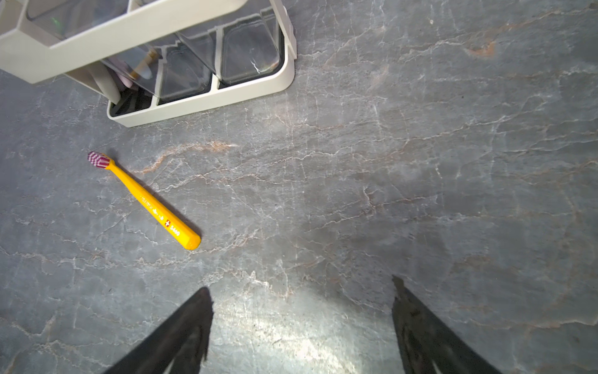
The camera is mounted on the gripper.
Between the point at x=549, y=226 and the point at x=460, y=80, the object deeper in the scene is the point at x=460, y=80.
The segment joining the point at x=546, y=262 and the point at x=521, y=23 has a length of 16.3cm.
The distance from the camera to the point at x=132, y=209 is 23.0cm.
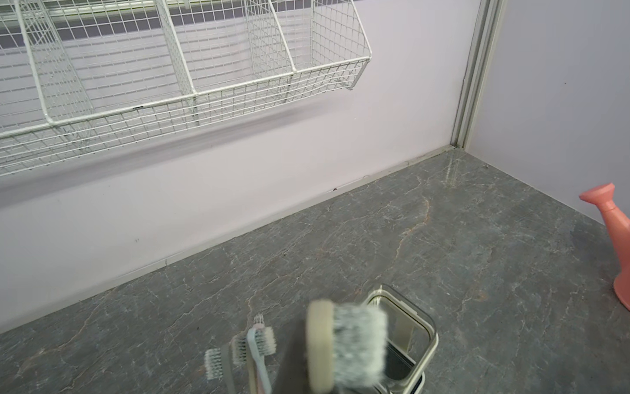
Between the point at x=600, y=262 and the point at x=534, y=380, the object deeper in the scene is the point at x=600, y=262.
The segment joining the point at x=411, y=6 and the point at x=534, y=380 has a length of 57.9cm.
The distance from the camera to the point at x=411, y=6 is 54.0cm.
